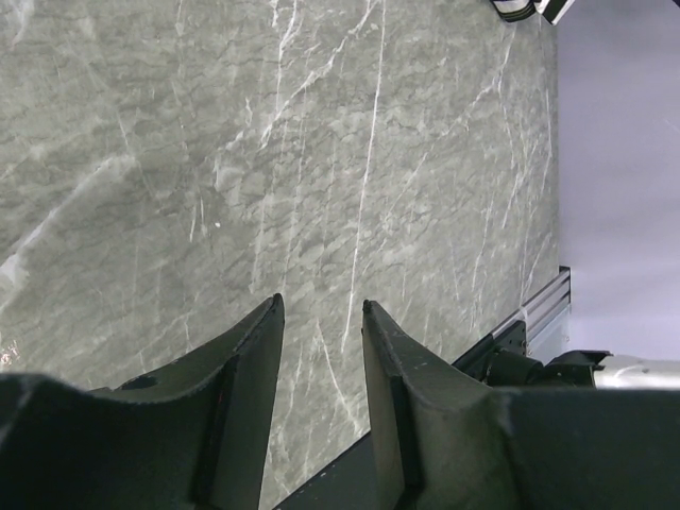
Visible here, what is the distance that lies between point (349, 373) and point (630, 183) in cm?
53.4

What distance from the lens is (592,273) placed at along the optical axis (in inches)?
28.33

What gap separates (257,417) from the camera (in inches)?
4.27

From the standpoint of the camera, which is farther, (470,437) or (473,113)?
(473,113)

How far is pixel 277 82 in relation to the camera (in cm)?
31.4

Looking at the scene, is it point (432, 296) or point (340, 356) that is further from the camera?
point (432, 296)

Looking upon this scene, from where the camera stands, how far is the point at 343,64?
0.354 metres

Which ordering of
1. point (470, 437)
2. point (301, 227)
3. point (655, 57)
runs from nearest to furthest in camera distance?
point (470, 437) → point (301, 227) → point (655, 57)

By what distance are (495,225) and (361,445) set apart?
328 mm

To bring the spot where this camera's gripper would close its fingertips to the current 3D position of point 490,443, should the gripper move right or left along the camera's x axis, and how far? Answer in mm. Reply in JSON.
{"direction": "right", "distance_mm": 19}

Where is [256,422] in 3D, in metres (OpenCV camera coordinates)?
(-0.021, 0.043, 0.107)

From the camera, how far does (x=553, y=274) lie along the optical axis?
2.324 feet

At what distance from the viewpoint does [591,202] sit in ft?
2.206

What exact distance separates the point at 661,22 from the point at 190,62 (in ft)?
2.016

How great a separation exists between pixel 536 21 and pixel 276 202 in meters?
0.488

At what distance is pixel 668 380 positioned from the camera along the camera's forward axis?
405 millimetres

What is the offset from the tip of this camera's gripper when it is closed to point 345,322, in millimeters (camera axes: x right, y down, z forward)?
(13, 43, 244)

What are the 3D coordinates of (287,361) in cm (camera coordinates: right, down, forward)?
(-4.3, 8.8, 35.4)

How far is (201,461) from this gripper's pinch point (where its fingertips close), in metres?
0.086

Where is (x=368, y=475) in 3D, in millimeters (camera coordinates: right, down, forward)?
(32, 233, 441)

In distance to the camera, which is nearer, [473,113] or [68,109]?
[68,109]

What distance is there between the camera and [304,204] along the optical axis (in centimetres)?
34.5

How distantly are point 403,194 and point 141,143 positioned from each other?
0.253 meters

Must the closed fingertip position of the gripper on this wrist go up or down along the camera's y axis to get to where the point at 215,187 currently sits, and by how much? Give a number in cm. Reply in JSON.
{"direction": "up", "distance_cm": 6.7}

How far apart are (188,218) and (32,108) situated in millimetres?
103

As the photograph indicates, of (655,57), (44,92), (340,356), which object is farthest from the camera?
(655,57)

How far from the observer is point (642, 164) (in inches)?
23.76
